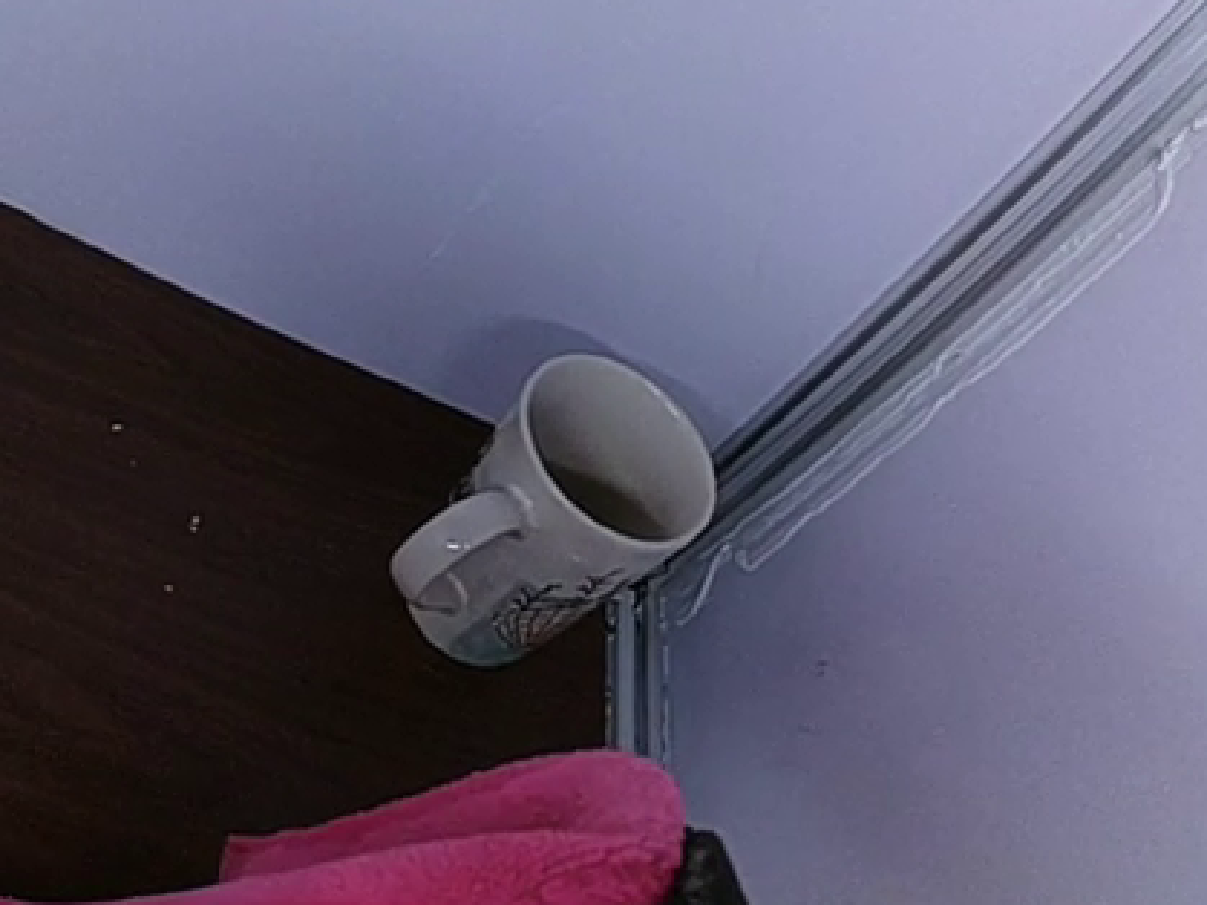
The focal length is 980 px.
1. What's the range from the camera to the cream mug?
16.9 in
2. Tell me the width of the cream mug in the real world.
3.0 in
